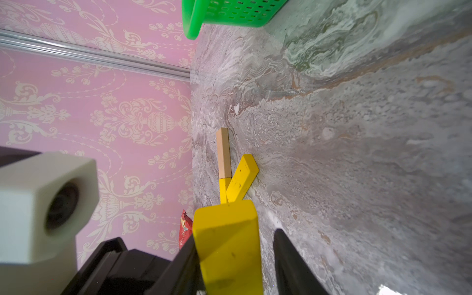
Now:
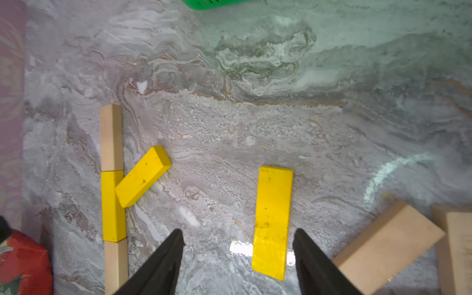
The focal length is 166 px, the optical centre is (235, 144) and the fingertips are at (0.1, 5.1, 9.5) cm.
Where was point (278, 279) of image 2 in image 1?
out of view
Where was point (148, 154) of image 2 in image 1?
[240, 162]
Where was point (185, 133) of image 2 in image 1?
[266, 139]
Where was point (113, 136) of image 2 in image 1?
[223, 152]
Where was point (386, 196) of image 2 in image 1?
out of view
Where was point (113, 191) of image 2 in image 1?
[225, 194]
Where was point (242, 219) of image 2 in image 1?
[329, 233]
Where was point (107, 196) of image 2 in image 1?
[222, 198]
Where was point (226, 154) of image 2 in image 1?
[302, 154]
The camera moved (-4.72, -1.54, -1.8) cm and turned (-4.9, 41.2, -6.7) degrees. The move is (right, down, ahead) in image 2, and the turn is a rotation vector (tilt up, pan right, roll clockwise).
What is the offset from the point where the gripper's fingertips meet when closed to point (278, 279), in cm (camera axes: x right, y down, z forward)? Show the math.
Same point in image 1: out of view, so can't triangulate
Estimated depth ≈ 16.1 cm
Right of the camera ≈ 4.1 cm
Down from the camera ≈ 12.2 cm
From the fingertips = (right, down, depth) - fingertips = (4.1, 12.2, 16.1) - (0.1, 5.1, 9.5) = (4.0, 7.1, 6.6) cm
Between the fingers? no
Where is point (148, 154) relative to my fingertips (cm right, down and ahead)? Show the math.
Same point in image 1: (240, 162)
Lens distortion: small
With the camera's turn undone = (240, 162) rotated by (4.9, -41.2, 6.7) degrees = (97, 142)
Disparity in x = 97 - 148 = -51 px
Pixels from centre = 97 - 235 = -138 px
Depth = (focal length · move right - pixels from centre · move ahead) / disparity = (166 · (-4.72) - (-138) · (-1.8)) / (-51) = (-783.52 - 248.4) / (-51) = -1031.92 / (-51) = 20.2 cm
Right of the camera ≈ -10.7 cm
Down from the camera ≈ 1.1 cm
From the fingertips = (right, down, depth) - fingertips = (-10.7, 1.1, 20.2) - (0.1, 5.1, 9.5) = (-10.8, -4.0, 10.7) cm
Between the fingers? no
